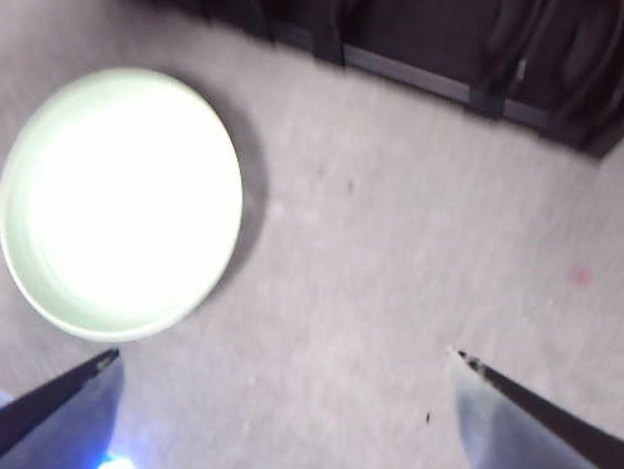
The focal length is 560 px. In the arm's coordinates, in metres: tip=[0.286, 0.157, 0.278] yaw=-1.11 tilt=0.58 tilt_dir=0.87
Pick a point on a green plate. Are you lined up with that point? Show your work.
Green plate: pixel (119, 200)
Going straight down, the gripper lands at: (389, 352)
Error right in the picture ≈ -0.209 m
Error up in the picture ≈ 0.114 m
Picture right, in the arm's axes = (cos(yaw), sin(yaw)) = (cos(-1.11), sin(-1.11)) = (0.445, -0.896)
Picture up, in the arm's axes = (-sin(yaw), cos(yaw)) = (0.896, 0.445)
Move = error right × picture right + error up × picture up = -0.209 × (0.445, -0.896) + 0.114 × (0.896, 0.445) = (0.009, 0.238) m
Goal = tip + move = (0.286, 0.157) + (0.009, 0.238) = (0.295, 0.395) m
Distance to move = √(0.009² + 0.238²) = 0.238 m
Lined up (within 0.02 m)? 0.238 ≥ 0.02, so no
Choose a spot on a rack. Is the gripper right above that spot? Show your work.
Rack: pixel (450, 19)
Going straight down, the gripper lands at: (389, 352)
Error right in the picture ≈ 0.045 m
Error up in the picture ≈ 0.225 m
Picture right, in the arm's axes = (cos(yaw), sin(yaw)) = (cos(-1.11), sin(-1.11)) = (0.445, -0.896)
Picture up, in the arm's axes = (-sin(yaw), cos(yaw)) = (0.896, 0.445)
Move = error right × picture right + error up × picture up = 0.045 × (0.445, -0.896) + 0.225 × (0.896, 0.445) = (0.222, 0.060) m
Goal = tip + move = (0.286, 0.157) + (0.222, 0.060) = (0.508, 0.217) m
Distance to move = √(0.222² + 0.060²) = 0.230 m
Lined up (within 0.02 m)? 0.230 ≥ 0.02, so no
